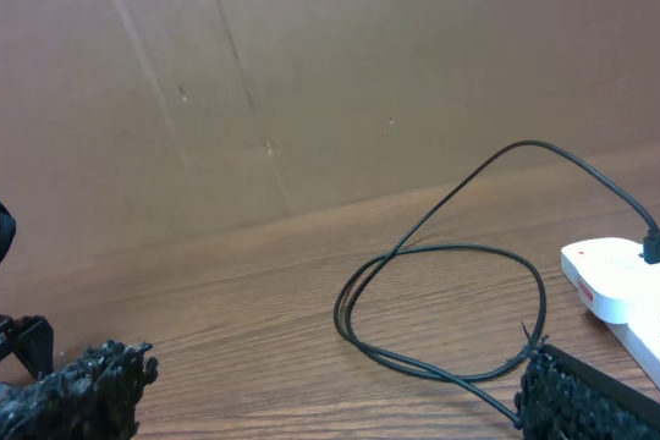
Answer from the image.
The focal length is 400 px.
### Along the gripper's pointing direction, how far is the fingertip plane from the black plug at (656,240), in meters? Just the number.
0.162

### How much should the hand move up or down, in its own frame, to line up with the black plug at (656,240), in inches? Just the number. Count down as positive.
2.0

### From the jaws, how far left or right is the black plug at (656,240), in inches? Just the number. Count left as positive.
-8.3

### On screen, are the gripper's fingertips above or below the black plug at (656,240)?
below

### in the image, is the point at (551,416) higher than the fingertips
no

